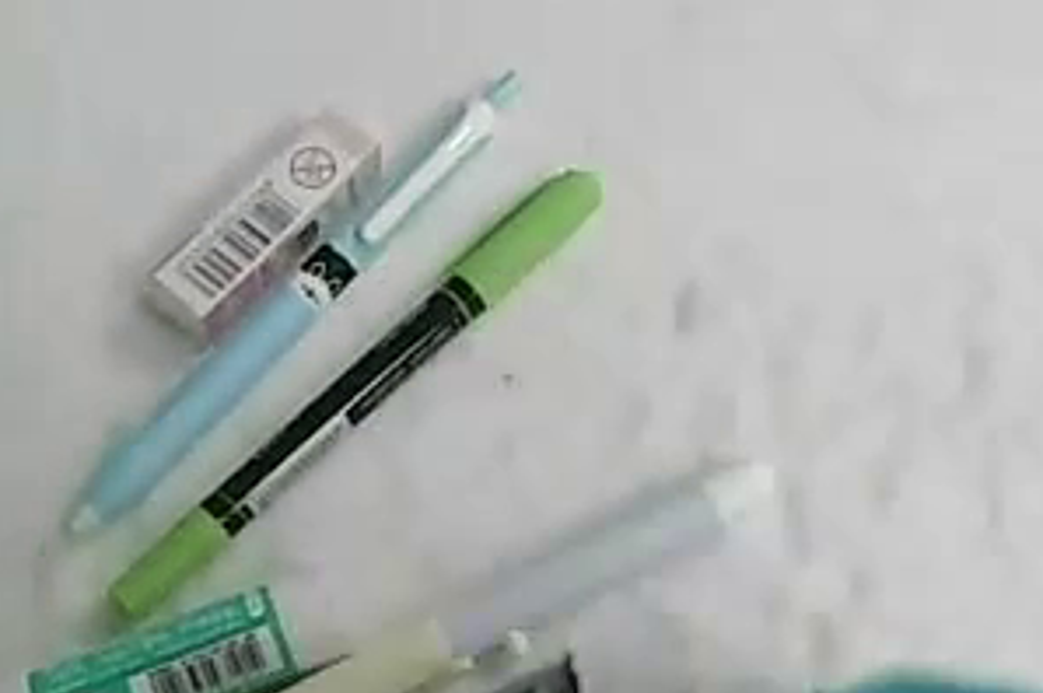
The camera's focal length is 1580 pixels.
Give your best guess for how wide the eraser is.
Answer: Looks like 21 millimetres.
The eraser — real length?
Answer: It comes to about 61 millimetres.
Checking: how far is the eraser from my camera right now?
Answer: Close to 356 millimetres.
